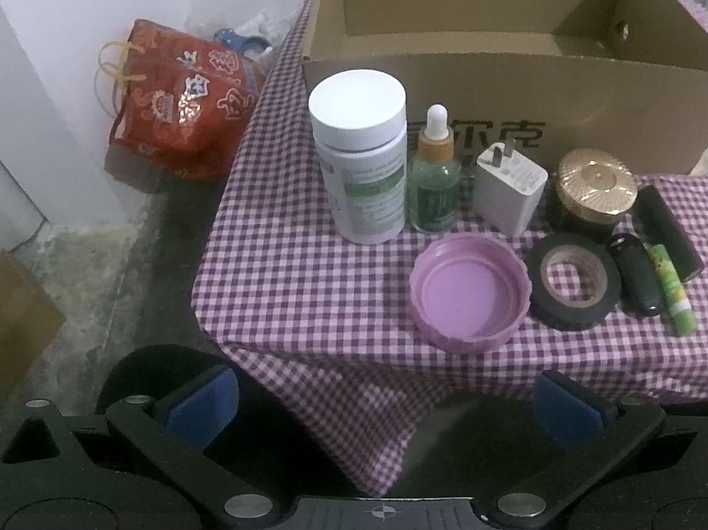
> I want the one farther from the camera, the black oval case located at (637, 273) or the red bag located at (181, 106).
red bag
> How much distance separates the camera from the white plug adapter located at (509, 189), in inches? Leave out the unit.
10.4
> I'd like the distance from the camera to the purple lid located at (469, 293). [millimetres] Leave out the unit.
274
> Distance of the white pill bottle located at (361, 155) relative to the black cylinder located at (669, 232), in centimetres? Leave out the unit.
21.3
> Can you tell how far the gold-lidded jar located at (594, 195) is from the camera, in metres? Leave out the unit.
0.261
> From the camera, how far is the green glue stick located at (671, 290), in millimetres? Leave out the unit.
257
